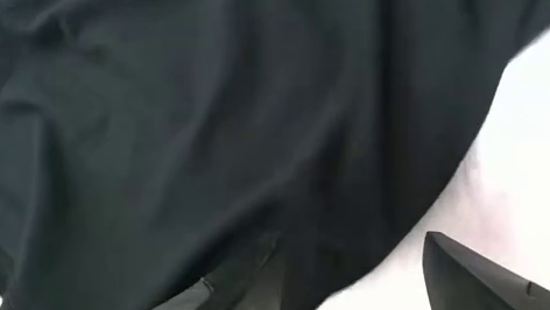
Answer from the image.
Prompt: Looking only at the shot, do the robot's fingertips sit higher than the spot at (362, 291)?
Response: Yes.

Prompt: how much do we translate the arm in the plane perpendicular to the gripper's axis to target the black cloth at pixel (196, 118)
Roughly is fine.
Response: 0.06 m to the left and 0.03 m up should do it.

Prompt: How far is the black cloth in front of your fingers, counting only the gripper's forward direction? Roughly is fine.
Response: I'd say 0.06 m.

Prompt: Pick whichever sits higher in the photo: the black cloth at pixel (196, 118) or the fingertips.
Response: In the photo, the black cloth at pixel (196, 118) appears higher than the fingertips.

